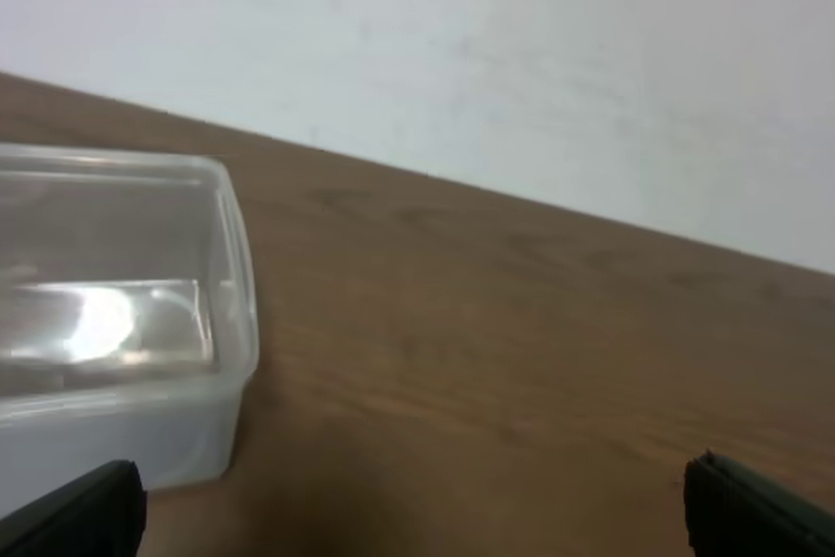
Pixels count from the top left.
forward gap from the gripper tips along the tool axis to the container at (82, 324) (cm)	22
lateral correction for the container	left
